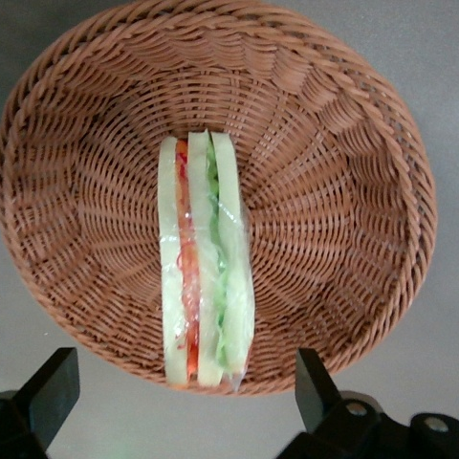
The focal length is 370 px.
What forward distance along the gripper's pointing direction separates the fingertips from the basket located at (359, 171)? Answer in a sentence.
Measured along the approach axis, the fingertips are short of the basket located at (359, 171) by 3.6 in.
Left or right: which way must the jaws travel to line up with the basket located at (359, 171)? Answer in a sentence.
To line up with the basket located at (359, 171), the gripper must shift right.
